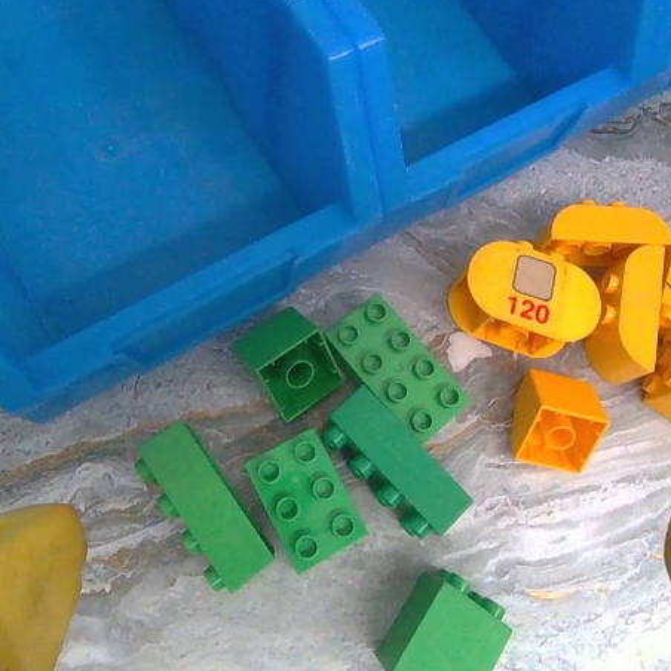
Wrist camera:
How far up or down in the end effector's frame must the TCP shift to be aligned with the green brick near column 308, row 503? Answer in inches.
3.8 inches down
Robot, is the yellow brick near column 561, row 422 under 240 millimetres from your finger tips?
Yes
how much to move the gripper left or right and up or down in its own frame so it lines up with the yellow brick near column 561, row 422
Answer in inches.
3.3 inches right and 3.1 inches down
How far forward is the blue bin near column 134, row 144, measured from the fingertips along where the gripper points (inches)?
About 8.7 inches
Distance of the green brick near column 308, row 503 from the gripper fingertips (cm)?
About 14.6 centimetres
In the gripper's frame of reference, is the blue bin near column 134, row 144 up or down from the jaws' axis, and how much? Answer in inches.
1.0 inches up
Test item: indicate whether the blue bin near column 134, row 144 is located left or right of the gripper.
Left
